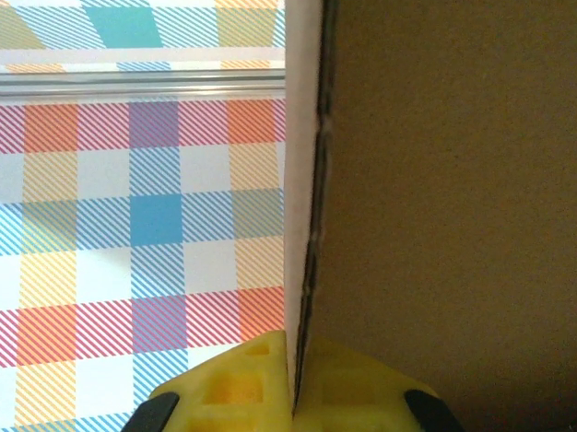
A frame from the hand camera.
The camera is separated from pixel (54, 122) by 62.8 cm.
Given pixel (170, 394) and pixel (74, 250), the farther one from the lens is pixel (74, 250).
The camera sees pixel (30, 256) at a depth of 58.8 cm.
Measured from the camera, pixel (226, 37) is 56.7 cm away.
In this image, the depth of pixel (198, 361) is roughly 59.0 cm.
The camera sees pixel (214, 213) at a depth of 63.7 cm.
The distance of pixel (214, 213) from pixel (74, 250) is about 23.9 cm.
